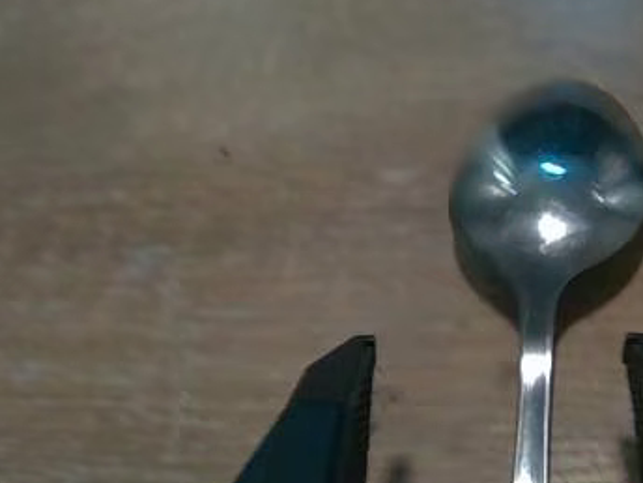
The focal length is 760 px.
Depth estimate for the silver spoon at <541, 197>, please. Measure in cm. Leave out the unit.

12.8

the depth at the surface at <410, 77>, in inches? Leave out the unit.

7.0

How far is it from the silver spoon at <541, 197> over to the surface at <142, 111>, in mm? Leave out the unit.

112

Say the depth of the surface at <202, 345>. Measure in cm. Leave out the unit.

15.2

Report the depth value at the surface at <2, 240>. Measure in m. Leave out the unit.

0.186

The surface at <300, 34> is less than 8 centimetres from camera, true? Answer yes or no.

No.

